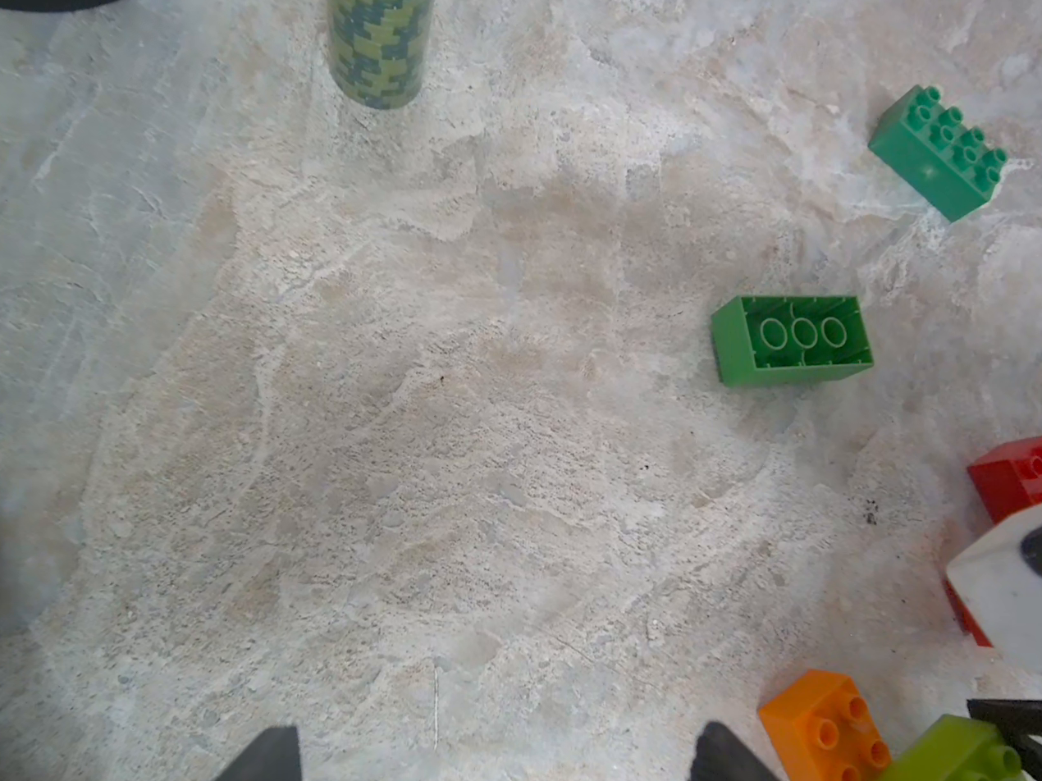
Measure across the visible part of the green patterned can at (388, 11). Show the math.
True span ~ 3.6 cm
Edge pixels: (329, 11), (431, 11)
Apparent span = 431 - 329 = 102 px
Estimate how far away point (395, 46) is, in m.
0.20
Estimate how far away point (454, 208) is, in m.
0.23
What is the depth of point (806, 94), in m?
0.29
